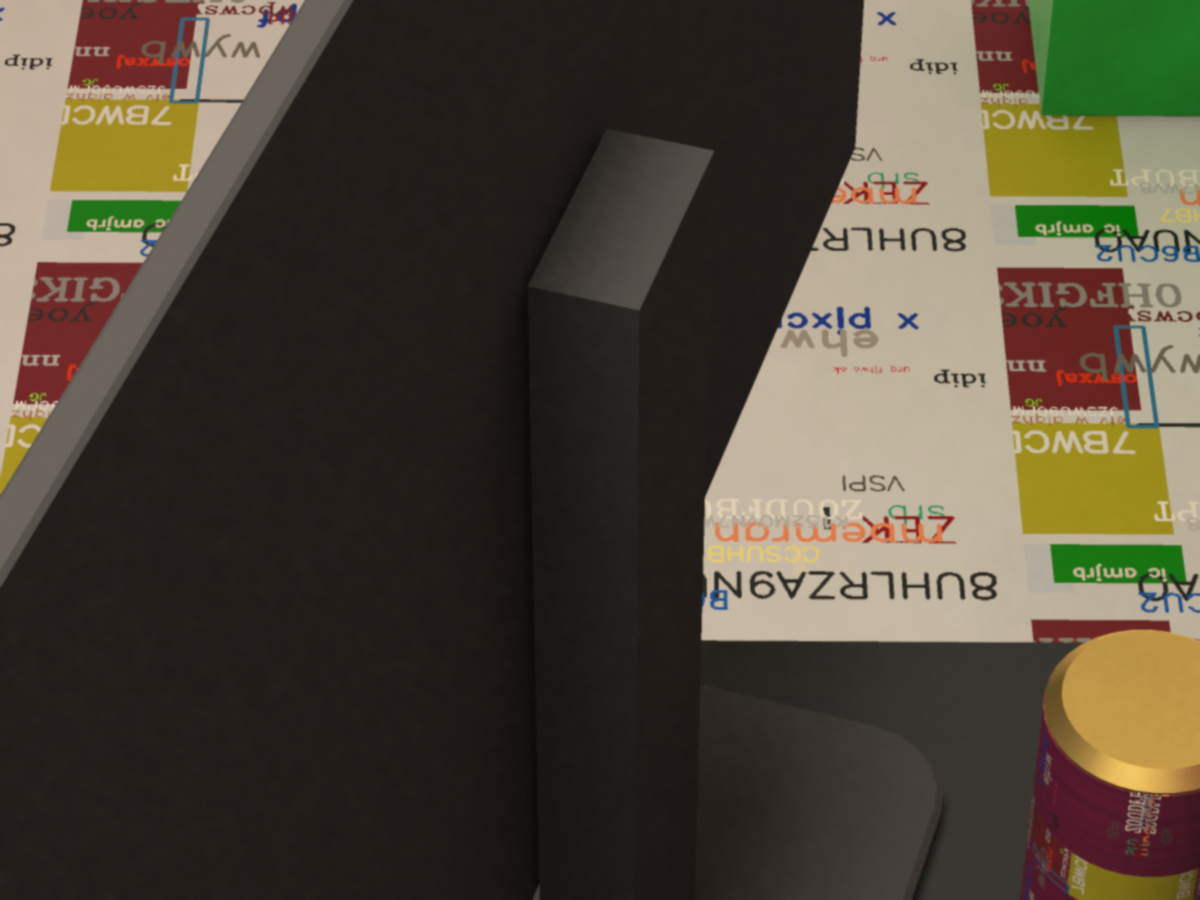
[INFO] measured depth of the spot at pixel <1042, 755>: 0.9 metres
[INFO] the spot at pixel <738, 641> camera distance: 1.1 metres
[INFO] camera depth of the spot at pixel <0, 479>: 2.2 metres
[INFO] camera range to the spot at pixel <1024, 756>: 1.1 metres
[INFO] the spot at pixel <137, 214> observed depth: 2.4 metres
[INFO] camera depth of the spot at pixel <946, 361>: 2.3 metres
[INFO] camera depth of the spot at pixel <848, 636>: 2.1 metres
